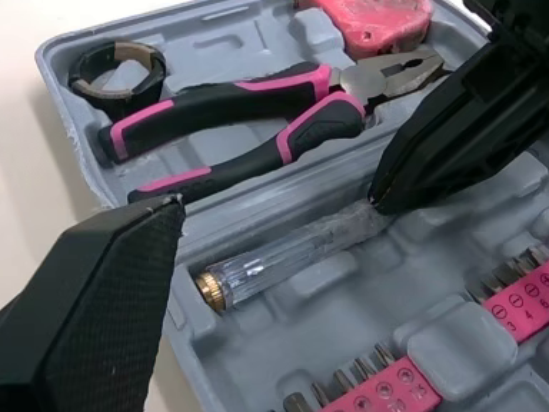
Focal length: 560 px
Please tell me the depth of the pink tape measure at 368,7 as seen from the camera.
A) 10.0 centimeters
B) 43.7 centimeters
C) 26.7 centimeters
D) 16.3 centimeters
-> C
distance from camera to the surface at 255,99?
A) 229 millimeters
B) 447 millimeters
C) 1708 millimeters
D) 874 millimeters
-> A
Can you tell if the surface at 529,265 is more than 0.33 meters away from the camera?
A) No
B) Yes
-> A
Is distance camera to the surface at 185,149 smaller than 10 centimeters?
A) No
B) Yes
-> A
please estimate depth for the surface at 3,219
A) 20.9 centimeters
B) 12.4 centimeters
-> A
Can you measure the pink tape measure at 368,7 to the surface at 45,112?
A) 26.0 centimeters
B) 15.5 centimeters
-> B
